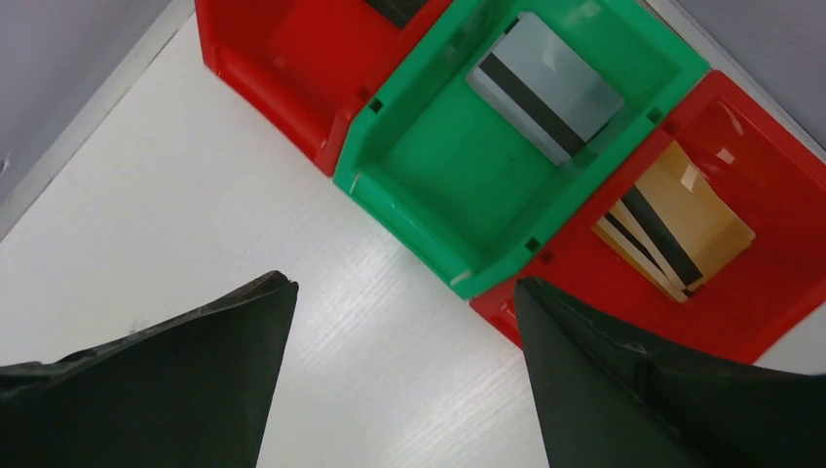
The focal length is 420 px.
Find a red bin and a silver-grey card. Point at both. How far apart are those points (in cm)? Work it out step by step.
Red bin: pixel (769, 175), depth ≈ 22.4 cm
Silver-grey card: pixel (545, 88), depth ≈ 27.4 cm
Offset in the image plane ≈ 12.3 cm
Depth offset = 27.4 − 22.4 = 5.0 cm
Straight-line distance = √(offset in the image plane² + depth offset²) = √(12.3² + 5.0²) = 13.3 cm
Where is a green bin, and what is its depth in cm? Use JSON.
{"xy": [409, 210], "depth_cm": 26.4}
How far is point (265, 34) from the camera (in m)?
0.30
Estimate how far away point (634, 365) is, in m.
0.07
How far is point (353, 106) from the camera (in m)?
0.23
